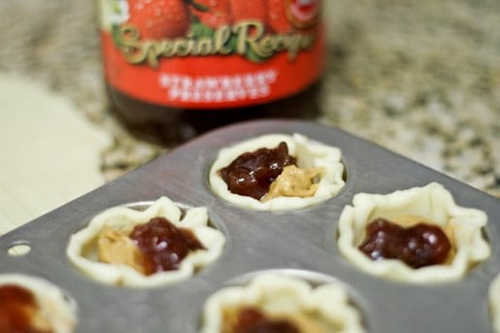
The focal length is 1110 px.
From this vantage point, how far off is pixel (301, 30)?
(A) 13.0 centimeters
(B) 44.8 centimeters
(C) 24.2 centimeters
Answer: B
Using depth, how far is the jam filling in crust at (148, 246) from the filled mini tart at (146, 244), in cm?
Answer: 0.1 centimeters
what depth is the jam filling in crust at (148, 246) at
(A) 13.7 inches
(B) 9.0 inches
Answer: A
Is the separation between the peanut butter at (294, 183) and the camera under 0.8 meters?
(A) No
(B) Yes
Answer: B
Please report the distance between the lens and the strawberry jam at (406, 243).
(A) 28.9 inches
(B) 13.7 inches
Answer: B
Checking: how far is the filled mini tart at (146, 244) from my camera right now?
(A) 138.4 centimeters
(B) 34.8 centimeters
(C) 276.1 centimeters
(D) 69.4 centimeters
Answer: B
